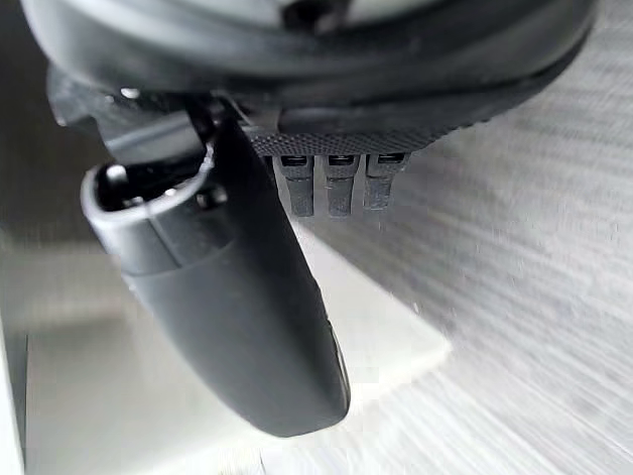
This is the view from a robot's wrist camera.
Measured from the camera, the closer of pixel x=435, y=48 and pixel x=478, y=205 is pixel x=435, y=48.
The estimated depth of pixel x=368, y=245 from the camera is 85.2cm.
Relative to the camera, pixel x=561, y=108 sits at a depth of 51.8cm.
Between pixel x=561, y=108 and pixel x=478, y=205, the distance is 21.1cm.
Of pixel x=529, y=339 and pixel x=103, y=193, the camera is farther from pixel x=529, y=339.
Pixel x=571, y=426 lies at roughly 51.3cm from the camera.
